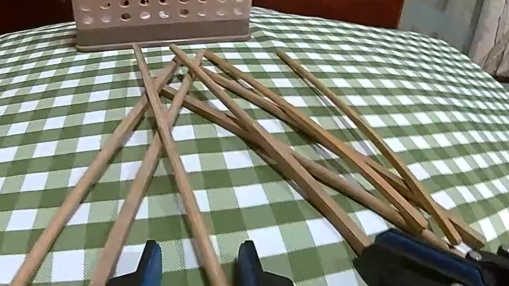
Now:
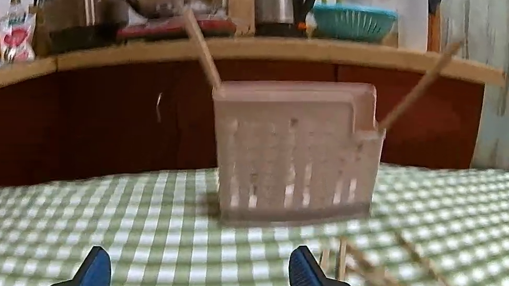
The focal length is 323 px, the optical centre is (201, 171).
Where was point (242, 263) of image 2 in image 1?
[86, 76]
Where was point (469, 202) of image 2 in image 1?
[381, 45]
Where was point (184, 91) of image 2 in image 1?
out of view
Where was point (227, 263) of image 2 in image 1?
[70, 77]
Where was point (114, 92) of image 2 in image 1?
out of view
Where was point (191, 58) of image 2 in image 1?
out of view
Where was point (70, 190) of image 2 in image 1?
out of view
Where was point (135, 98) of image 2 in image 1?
out of view
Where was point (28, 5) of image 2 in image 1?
out of view
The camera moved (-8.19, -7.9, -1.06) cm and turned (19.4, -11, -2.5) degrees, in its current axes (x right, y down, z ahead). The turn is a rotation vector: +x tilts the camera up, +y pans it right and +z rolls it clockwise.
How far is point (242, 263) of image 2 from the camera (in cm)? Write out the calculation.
In image 1: (86, 76)
Lens distortion: too large to triangulate
Estimated depth ≈ 29.5 cm
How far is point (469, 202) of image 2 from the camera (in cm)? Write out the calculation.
In image 1: (381, 45)
Lens distortion: too large to triangulate
Estimated depth ≈ 34.6 cm
